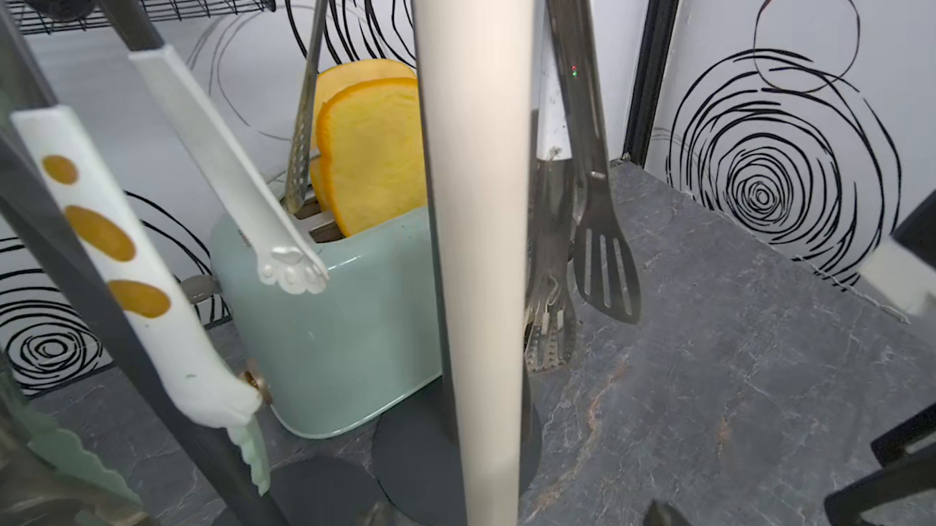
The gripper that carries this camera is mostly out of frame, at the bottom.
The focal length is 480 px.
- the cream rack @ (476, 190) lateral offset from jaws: Left by 0.6 centimetres
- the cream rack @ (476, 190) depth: 8.5 centimetres
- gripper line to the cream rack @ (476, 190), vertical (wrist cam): Up by 5.8 centimetres
